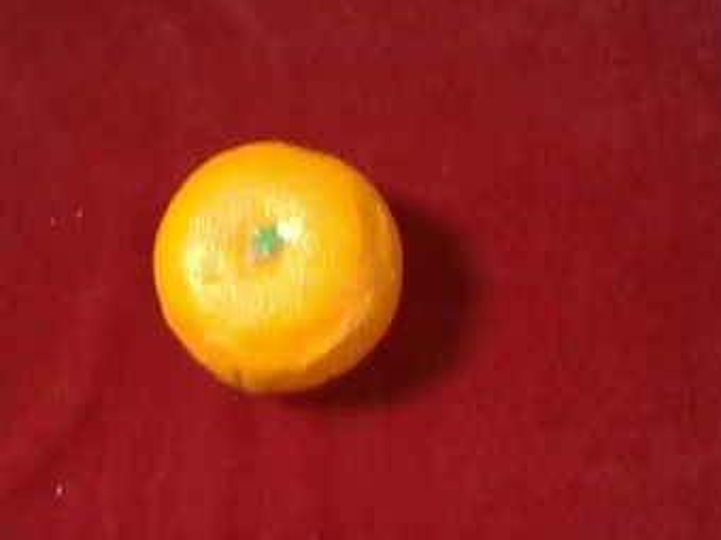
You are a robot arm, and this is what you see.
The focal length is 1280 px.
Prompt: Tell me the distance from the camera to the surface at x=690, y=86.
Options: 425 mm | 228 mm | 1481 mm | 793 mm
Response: 425 mm

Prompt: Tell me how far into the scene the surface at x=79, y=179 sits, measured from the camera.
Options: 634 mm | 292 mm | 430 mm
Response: 430 mm

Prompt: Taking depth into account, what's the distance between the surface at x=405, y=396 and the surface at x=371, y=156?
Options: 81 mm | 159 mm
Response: 81 mm

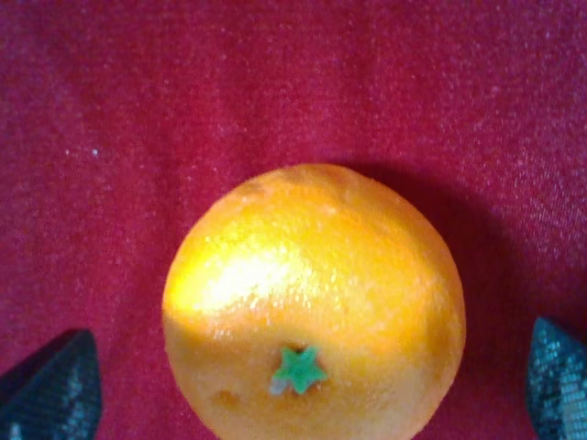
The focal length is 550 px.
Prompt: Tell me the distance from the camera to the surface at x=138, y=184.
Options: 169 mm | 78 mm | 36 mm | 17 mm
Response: 169 mm

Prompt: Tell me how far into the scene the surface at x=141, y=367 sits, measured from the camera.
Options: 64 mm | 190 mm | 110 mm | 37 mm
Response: 190 mm

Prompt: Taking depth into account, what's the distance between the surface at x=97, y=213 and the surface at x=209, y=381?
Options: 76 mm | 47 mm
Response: 76 mm

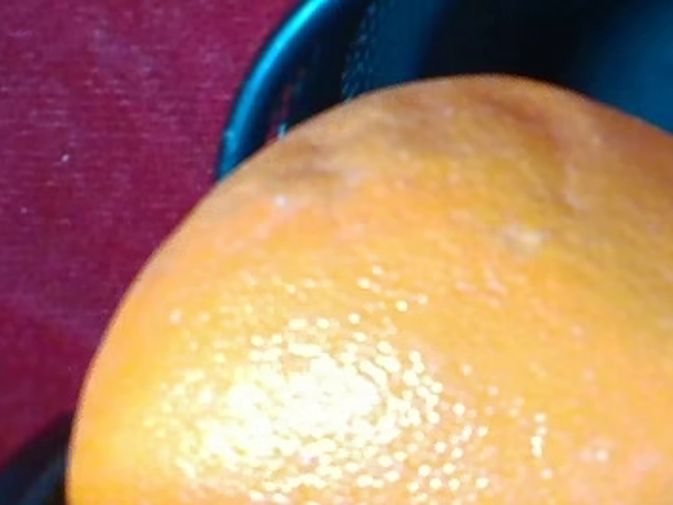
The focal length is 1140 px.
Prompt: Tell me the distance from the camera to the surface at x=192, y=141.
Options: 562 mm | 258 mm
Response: 258 mm

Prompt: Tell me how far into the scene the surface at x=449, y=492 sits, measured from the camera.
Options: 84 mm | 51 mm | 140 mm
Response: 84 mm

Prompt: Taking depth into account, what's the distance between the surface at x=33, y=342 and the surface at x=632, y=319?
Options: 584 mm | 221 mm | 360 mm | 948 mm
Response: 221 mm

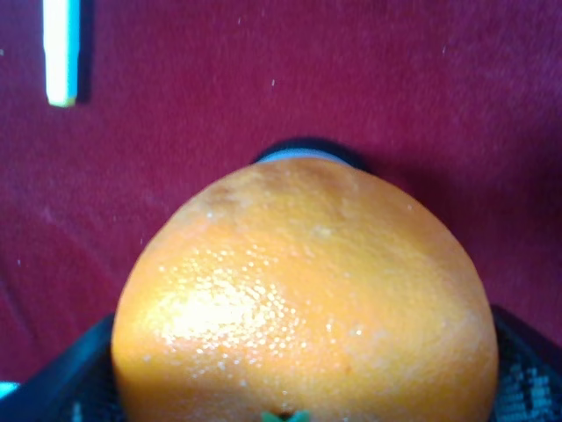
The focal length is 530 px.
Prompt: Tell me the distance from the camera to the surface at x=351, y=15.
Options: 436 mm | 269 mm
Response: 269 mm

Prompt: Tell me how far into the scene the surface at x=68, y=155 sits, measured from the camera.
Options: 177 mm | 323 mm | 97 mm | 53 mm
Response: 323 mm

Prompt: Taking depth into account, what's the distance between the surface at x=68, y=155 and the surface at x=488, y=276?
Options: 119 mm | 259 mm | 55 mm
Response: 259 mm

